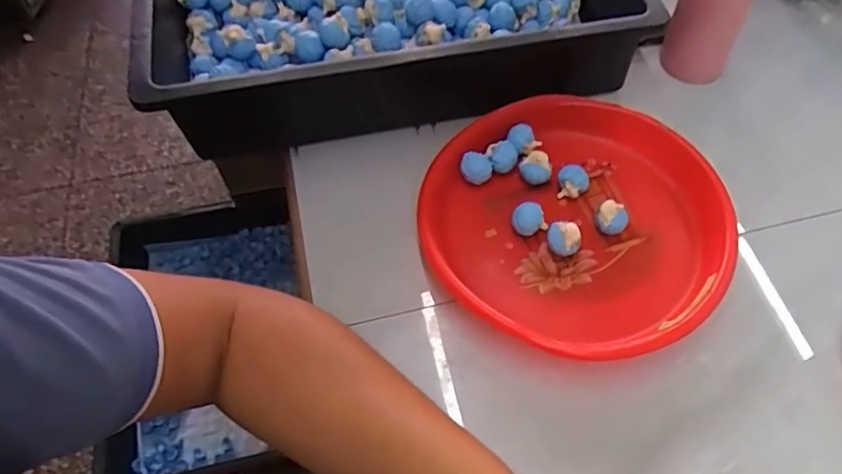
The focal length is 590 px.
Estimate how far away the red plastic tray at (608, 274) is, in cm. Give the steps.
Opposite edges: (416, 227), (737, 227)
Real size ≈ 27.3 cm
Size in pixels = 737 − 416 = 321 px
Distance from the camera = focal length × real size ÷ size in pixels = 590 × 27.3 ÷ 321 = 50.2 cm
